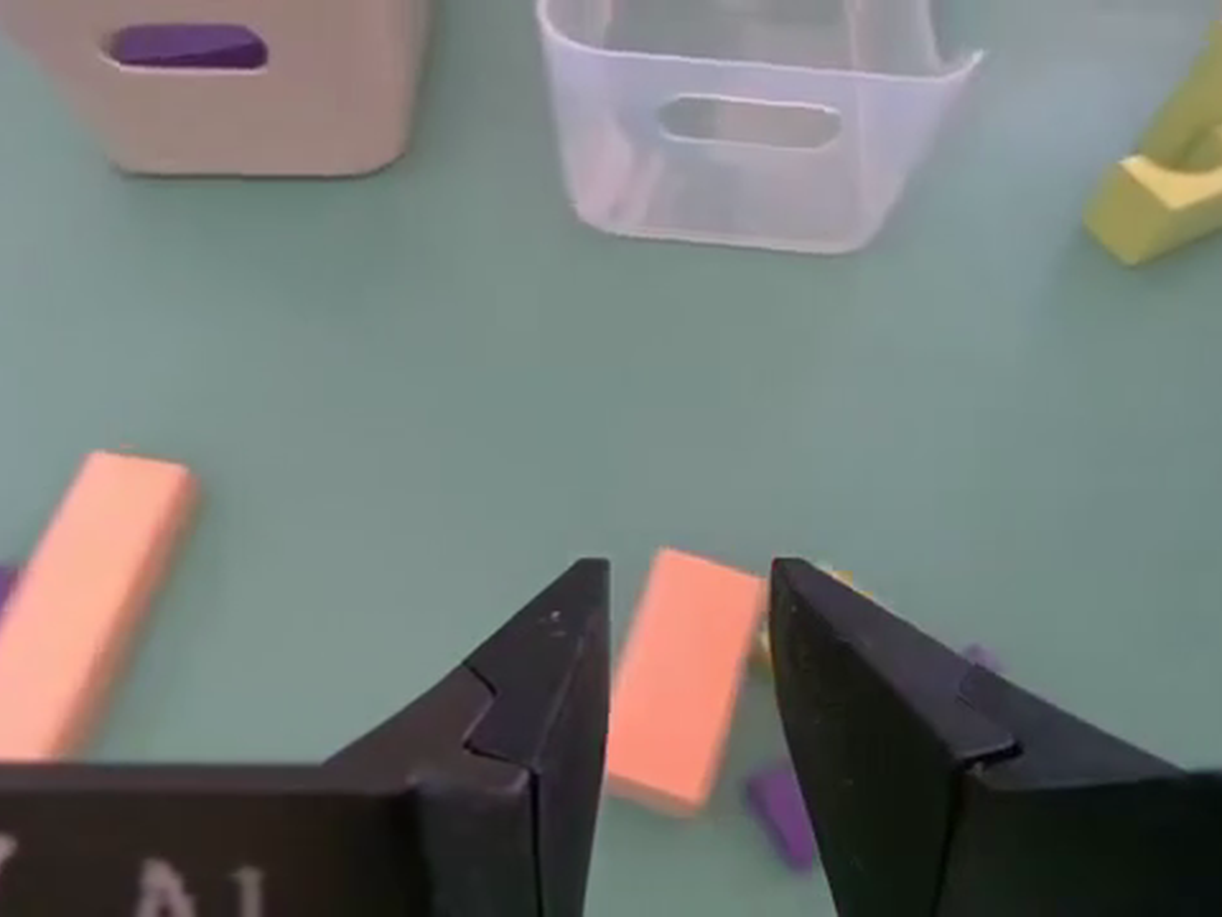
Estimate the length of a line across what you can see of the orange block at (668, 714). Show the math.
Physical span ≈ 6.0 cm
Edge pixels: (644, 802), (712, 562)
Apparent span = sqrt((712 - 644)^2 + (802 - 562)^2) = 249 px
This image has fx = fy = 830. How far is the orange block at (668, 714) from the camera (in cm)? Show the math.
Depth = focal length * physical span / apparent span = 830 * 6.0 / 249 = 20.0 cm
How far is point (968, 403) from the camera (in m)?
0.280
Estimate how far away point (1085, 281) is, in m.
0.308
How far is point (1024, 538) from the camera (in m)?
0.255
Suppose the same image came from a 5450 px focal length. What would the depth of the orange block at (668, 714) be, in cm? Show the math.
Depth = focal length * physical span / apparent span = 5450 * 6.0 / 249 = 131.3 cm
